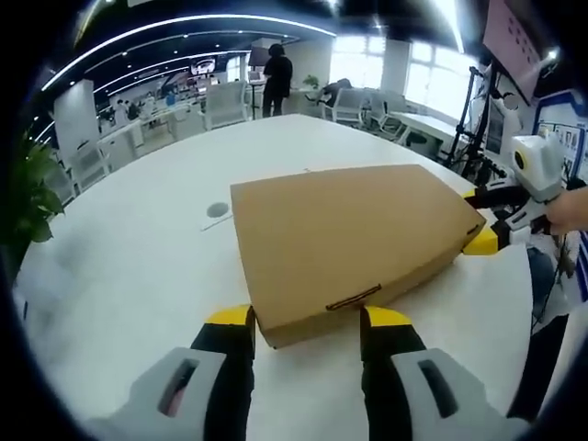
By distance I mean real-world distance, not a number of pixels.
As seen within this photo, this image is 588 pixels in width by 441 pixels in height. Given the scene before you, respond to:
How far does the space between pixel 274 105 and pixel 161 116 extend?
175.5cm

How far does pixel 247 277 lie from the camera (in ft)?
0.39

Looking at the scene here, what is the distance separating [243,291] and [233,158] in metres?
0.38

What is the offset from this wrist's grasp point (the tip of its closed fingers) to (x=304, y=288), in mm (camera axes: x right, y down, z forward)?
(2, -11, -10)

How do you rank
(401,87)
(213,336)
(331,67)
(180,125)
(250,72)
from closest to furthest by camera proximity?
(213,336), (180,125), (250,72), (401,87), (331,67)

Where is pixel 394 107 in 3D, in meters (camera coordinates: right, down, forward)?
(1.146, -1.479, 1.959)

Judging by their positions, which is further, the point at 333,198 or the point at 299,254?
the point at 333,198

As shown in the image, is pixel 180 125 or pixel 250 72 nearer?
pixel 180 125

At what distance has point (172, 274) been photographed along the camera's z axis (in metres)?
0.21

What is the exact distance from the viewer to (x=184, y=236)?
0.26 meters

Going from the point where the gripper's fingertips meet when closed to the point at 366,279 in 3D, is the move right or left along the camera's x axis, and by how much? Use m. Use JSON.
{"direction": "right", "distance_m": 0.043}

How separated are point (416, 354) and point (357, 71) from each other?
550.5 centimetres

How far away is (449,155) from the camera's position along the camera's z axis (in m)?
1.28

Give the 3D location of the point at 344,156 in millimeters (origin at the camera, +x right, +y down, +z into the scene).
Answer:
(109, -186, 507)

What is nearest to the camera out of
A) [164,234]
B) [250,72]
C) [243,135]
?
[164,234]

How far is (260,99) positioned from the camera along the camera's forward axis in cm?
303.8

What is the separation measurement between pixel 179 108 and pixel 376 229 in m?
2.92

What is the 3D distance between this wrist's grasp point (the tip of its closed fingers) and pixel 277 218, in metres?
0.07

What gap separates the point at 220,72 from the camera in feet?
6.99

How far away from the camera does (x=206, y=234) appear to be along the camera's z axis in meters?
0.27

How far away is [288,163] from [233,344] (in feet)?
1.41

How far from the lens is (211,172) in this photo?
16.26 inches

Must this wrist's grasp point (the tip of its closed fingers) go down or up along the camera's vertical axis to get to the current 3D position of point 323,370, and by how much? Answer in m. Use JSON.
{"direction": "down", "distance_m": 0.089}

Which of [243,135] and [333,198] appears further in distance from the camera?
[243,135]

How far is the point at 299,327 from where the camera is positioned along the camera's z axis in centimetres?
10.9

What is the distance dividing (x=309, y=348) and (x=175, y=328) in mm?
149

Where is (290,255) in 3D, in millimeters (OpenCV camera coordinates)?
(-10, 22, 131)
